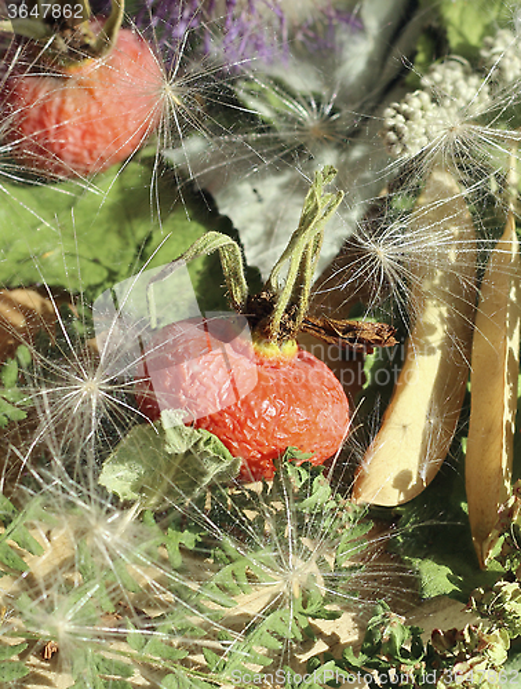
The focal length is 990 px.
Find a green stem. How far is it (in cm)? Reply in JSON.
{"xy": [302, 252], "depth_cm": 11.1}
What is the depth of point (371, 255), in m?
0.127
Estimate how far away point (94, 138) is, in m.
0.120
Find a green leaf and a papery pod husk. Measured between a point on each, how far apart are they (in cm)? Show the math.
Green leaf: at (166, 462), depth ≈ 11.0 cm
Papery pod husk: at (427, 352), depth ≈ 12.5 cm
Offset in the image plane ≈ 3.4 cm
Depth offset = 12.5 − 11.0 = 1.5 cm
Total distance = √(offset in the image plane² + depth offset²) = √(3.4² + 1.5²) = 3.7 cm
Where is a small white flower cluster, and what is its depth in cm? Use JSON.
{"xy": [434, 108], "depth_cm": 13.0}
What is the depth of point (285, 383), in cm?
11.3
